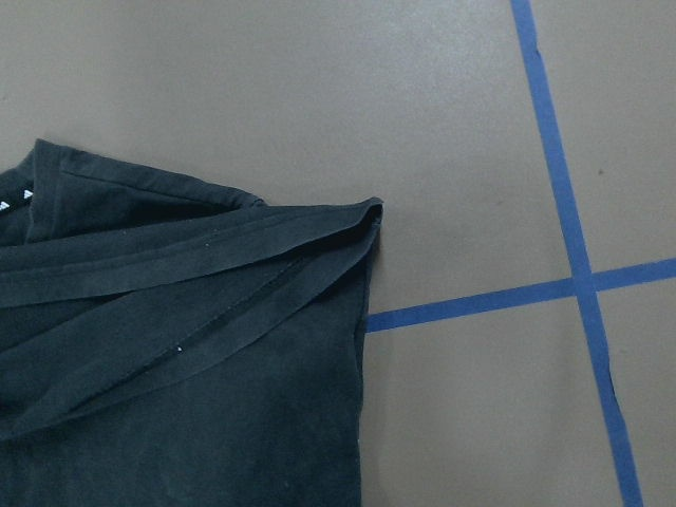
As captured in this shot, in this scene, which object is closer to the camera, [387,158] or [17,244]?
[387,158]

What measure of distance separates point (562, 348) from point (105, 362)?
0.251 meters

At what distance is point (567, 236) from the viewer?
0.262 m

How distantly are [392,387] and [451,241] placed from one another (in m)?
0.087

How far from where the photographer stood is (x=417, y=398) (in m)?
0.268

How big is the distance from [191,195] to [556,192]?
20.5 cm

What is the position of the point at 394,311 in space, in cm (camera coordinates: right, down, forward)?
(3.1, 3.3, 27.2)

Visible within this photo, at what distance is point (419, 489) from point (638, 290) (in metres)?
0.157

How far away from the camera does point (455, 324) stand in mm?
268

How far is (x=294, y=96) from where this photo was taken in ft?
0.945

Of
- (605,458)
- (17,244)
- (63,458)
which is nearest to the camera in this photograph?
(605,458)

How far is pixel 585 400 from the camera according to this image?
10.09 inches

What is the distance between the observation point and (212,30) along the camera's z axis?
0.297m

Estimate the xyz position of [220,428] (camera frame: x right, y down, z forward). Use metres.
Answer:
(-0.065, 0.096, 0.265)

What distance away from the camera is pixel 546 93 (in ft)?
0.878

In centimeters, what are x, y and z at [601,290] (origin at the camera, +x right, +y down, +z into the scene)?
(13.9, 2.1, 25.8)

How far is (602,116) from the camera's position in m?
0.263

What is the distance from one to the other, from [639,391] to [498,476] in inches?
3.39

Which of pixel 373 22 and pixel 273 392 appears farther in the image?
pixel 373 22

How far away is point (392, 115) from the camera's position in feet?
0.916

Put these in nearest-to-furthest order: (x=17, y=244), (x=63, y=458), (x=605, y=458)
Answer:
(x=605, y=458) < (x=63, y=458) < (x=17, y=244)

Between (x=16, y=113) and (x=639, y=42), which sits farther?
(x=16, y=113)

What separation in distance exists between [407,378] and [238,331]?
0.318 feet
